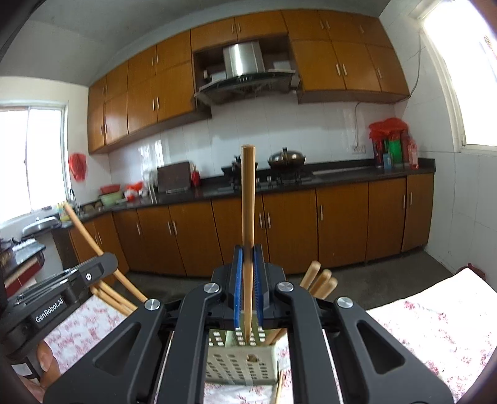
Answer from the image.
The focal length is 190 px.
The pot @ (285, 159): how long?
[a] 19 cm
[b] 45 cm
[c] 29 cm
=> [c] 29 cm
